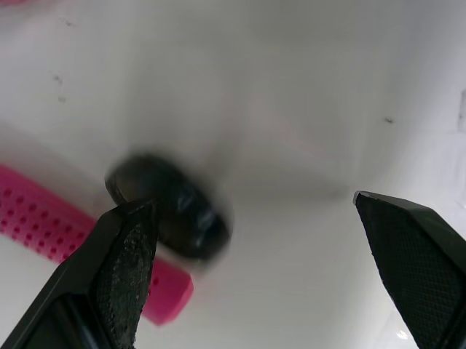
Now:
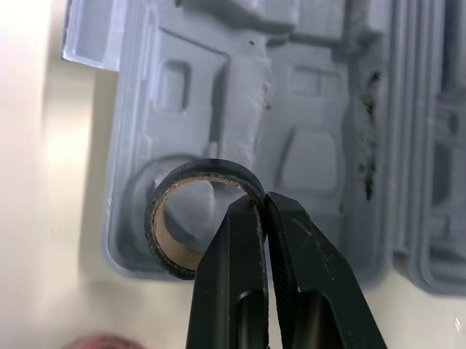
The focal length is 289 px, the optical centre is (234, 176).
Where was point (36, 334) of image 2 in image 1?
out of view
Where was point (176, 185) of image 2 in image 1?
moved
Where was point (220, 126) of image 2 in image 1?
out of view
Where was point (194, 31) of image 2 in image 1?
out of view
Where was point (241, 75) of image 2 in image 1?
out of view
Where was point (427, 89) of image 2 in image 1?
out of view
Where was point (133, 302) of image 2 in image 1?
out of view
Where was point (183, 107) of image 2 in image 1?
out of view
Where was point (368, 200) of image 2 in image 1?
out of view
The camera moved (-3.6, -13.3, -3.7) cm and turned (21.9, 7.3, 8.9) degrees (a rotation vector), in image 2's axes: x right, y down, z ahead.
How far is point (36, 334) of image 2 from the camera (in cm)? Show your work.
In image 1: out of view, so can't triangulate
Depth ~ 11.7 cm
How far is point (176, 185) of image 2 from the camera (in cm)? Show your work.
In image 1: it moved, so can't triangulate
Depth ~ 9.3 cm
